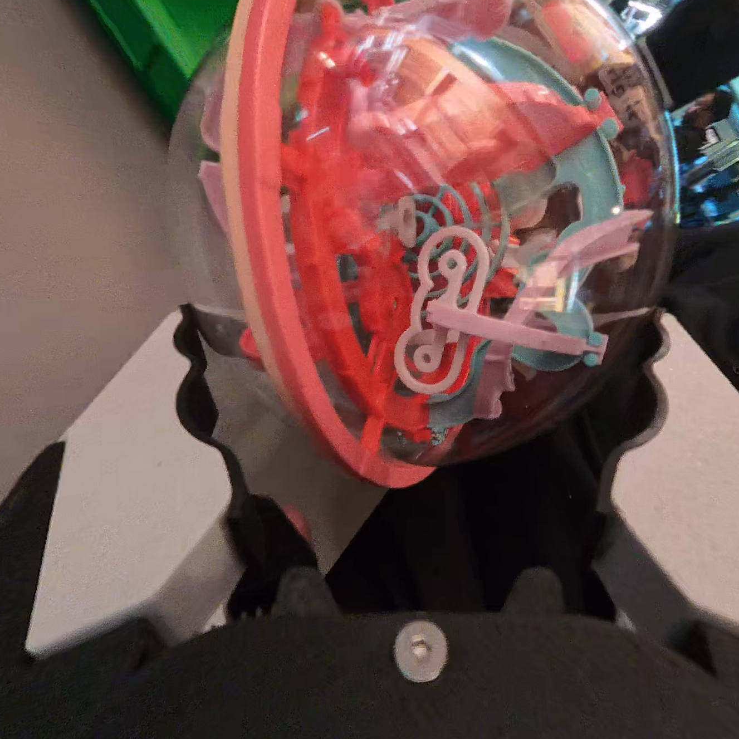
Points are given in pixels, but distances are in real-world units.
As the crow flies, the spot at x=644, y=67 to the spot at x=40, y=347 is 23 centimetres.
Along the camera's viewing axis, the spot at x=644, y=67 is 11 centimetres out.
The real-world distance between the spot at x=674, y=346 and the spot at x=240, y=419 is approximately 19 centimetres.
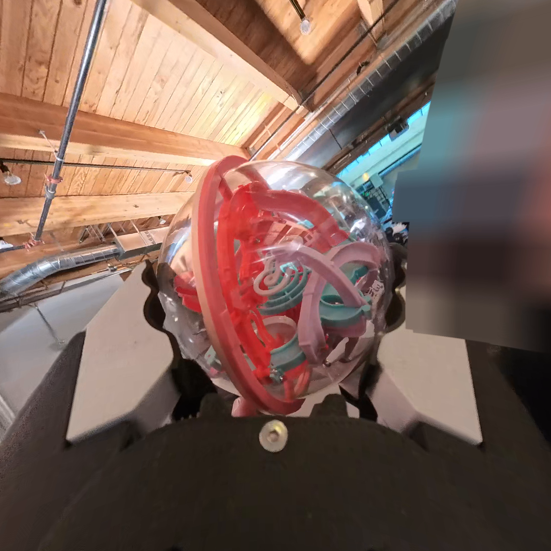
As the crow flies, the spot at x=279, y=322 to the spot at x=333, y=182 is 8 centimetres.
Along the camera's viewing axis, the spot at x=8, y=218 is 240 centimetres out.
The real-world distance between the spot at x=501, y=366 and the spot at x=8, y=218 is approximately 378 centimetres.
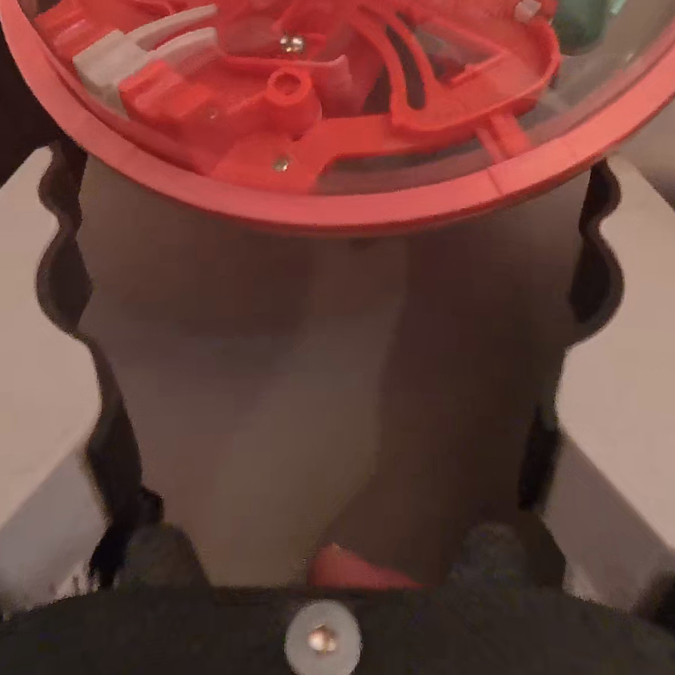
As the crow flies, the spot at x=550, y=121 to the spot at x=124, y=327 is 16 centimetres.
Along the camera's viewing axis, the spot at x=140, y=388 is 21 centimetres out.
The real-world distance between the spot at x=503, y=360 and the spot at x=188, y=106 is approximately 12 centimetres.
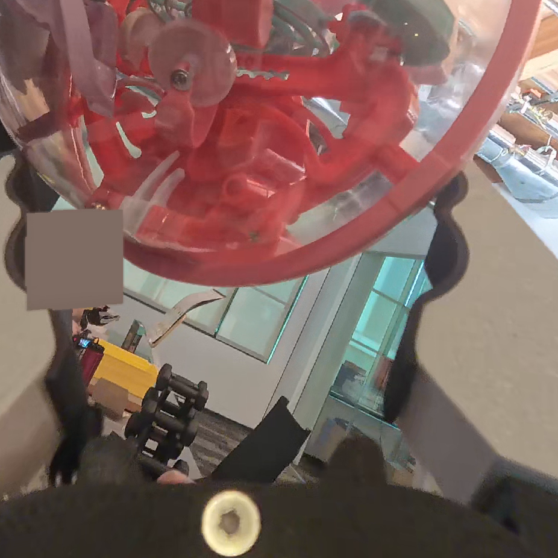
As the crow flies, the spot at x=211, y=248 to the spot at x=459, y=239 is 5 centimetres.
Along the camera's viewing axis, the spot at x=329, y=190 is 11 centimetres out.
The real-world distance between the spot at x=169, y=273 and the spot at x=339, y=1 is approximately 7 centimetres.
